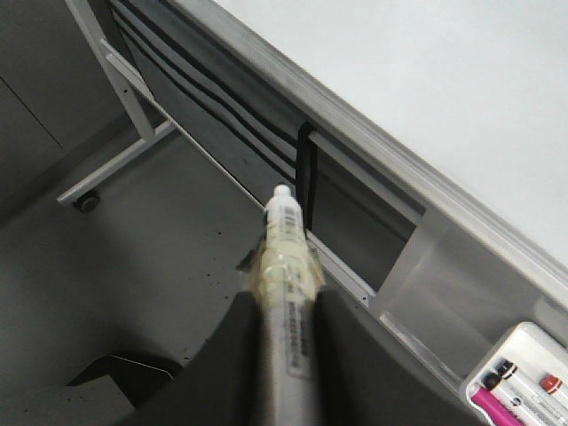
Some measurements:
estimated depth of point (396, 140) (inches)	11
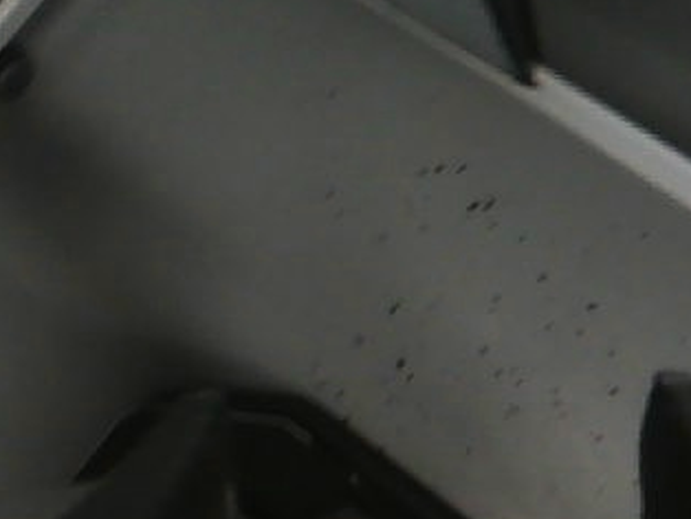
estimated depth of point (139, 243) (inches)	46
